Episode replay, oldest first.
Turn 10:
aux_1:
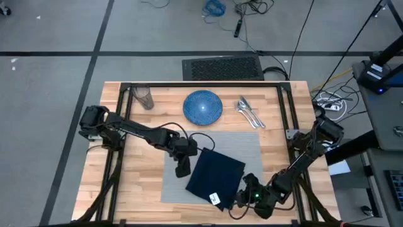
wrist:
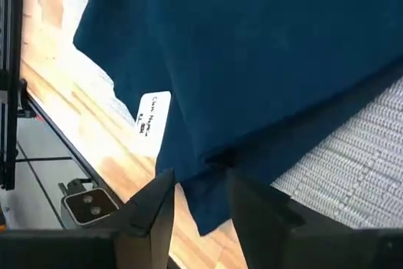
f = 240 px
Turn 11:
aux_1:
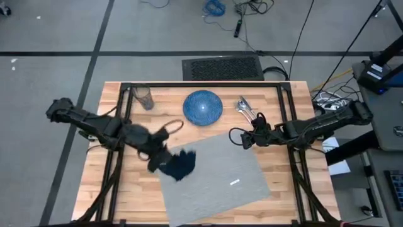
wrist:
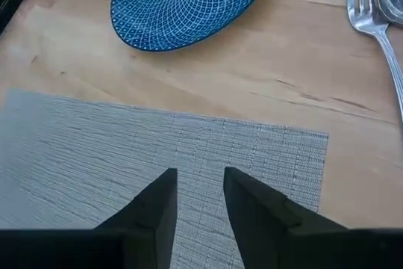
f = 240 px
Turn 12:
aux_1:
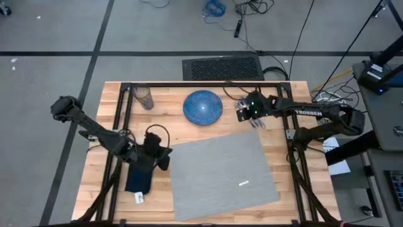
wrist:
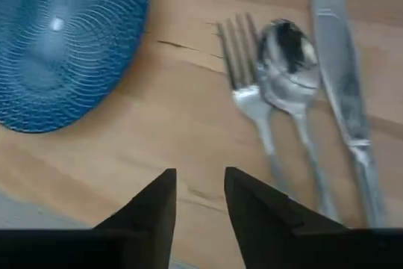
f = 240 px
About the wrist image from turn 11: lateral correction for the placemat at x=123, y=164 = left
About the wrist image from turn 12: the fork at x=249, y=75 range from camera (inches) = 7.1
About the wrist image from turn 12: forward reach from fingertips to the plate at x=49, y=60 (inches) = 6.0
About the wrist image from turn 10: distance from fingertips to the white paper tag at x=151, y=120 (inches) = 4.5
